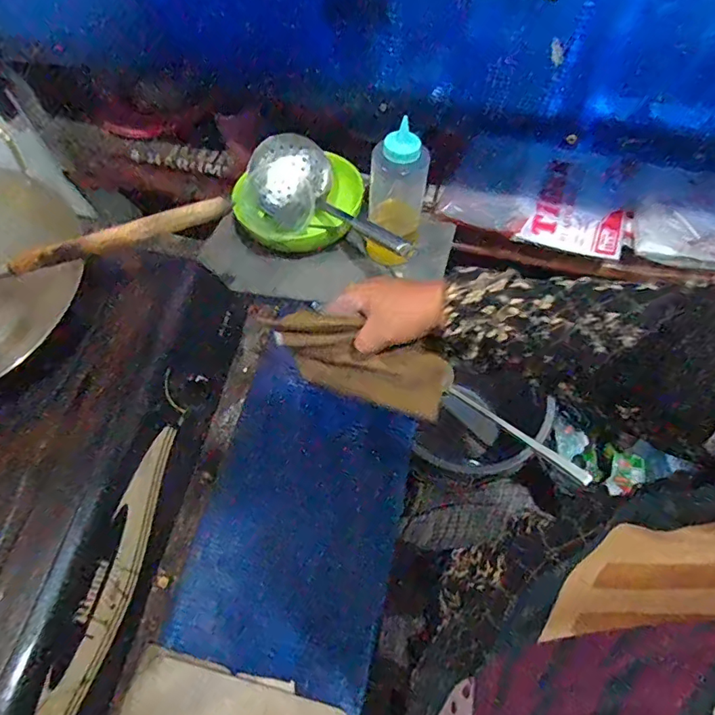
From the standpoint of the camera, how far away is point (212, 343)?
59.9 cm

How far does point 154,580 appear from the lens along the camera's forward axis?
1.632 ft

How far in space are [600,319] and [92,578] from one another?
0.479 meters

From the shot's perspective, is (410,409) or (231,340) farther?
(231,340)

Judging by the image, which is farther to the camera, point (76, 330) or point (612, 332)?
point (76, 330)

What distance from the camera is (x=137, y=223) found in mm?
444

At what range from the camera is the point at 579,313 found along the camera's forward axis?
0.365 metres

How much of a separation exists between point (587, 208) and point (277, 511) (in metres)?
0.581

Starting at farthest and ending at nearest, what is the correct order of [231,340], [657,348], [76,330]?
[231,340] > [76,330] > [657,348]

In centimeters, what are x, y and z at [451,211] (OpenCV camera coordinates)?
(13.4, -20.8, 70.3)

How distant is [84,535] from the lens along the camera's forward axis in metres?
0.455

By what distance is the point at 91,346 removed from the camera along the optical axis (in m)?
0.520

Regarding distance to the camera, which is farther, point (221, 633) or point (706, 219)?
point (706, 219)

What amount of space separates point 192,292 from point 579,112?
507 mm

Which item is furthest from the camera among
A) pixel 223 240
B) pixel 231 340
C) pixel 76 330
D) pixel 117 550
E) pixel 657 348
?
pixel 223 240

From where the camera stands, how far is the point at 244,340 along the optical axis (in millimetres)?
629

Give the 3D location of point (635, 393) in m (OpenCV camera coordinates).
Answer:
(0.200, 0.026, 0.355)

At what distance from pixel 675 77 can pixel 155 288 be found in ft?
1.975

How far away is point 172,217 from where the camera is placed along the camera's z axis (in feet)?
1.462

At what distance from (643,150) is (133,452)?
677mm

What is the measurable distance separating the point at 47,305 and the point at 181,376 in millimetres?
164

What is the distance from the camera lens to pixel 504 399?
0.432m

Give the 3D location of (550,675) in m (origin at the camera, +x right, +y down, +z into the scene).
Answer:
(0.082, 0.134, 0.208)
